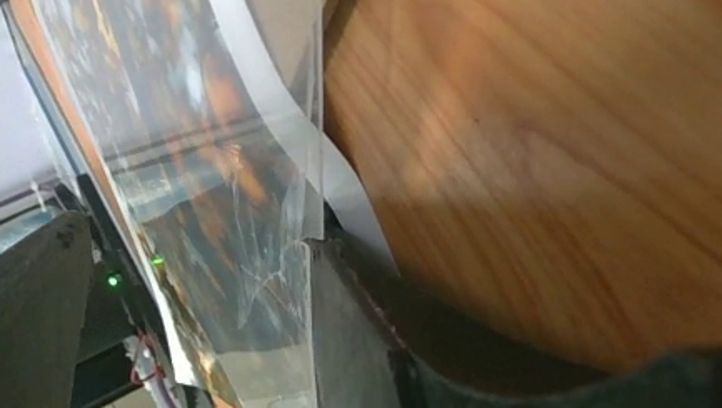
> Which is further off, pixel <14, 185> or pixel <170, 34>?
Pixel <14, 185>.
> Tell me how far into the scene pixel <294, 285> sits, measured from the camera. Use inches.
7.0 inches.
> Camera-to-pixel <14, 79> range (inches)?
27.6 inches.
> What distance is pixel <44, 189> from the camera at (inches)?
33.3 inches.
> I'd like to know the distance between pixel <14, 185> and pixel <294, 285>. Use inches.
30.5 inches.
> I want to know how far pixel <414, 47> is from the camera. Use inches.
3.6 inches.
